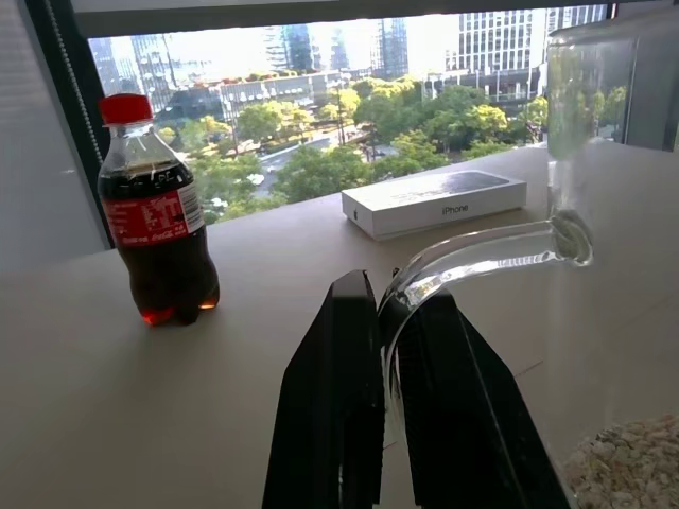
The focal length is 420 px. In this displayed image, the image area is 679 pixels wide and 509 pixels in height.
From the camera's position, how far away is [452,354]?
67 millimetres

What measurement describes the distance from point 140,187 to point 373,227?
0.205 metres

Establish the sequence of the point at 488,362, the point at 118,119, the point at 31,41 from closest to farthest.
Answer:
the point at 488,362, the point at 118,119, the point at 31,41

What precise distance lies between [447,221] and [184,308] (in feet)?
0.839

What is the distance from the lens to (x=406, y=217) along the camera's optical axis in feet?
1.322

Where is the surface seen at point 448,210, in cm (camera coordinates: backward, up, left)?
(-41.4, 4.9, -9.7)

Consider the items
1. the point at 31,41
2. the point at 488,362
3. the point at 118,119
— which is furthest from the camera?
the point at 31,41

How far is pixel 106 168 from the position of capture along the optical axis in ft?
0.842

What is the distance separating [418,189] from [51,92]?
49.2 centimetres

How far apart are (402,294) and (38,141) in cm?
64.9

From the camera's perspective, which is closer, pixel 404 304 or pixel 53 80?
pixel 404 304

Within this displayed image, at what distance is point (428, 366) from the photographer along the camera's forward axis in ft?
0.215

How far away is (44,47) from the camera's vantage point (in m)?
0.508

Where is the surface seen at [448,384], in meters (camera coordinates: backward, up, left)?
(-0.063, -0.019, -0.015)

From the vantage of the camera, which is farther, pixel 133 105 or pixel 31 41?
pixel 31 41

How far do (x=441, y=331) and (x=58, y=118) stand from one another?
0.652m

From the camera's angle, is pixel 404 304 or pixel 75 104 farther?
pixel 75 104

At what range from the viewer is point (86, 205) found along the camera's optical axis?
1.906 feet

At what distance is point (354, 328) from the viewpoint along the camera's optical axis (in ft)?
0.231

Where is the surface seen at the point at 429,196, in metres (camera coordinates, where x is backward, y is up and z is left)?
(-0.417, 0.063, -0.079)

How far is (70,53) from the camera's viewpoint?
0.518 meters

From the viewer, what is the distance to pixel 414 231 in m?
0.396
